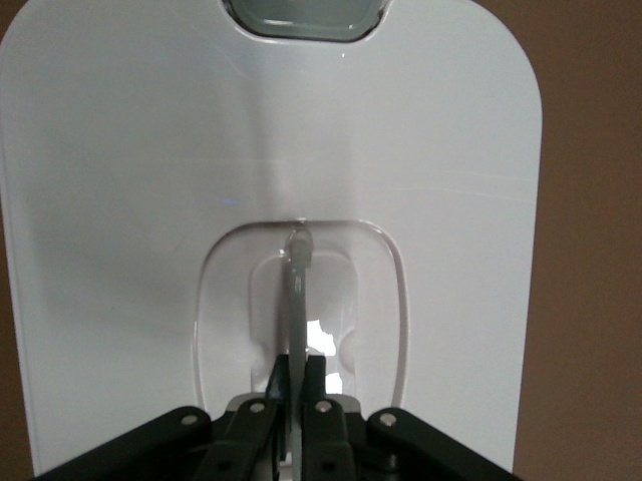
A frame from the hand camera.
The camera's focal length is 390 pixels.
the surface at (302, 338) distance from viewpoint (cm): 16
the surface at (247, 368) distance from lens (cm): 21
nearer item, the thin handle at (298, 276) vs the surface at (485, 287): thin handle at (298, 276)
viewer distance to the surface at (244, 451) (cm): 9
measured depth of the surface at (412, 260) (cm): 22
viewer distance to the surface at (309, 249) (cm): 20
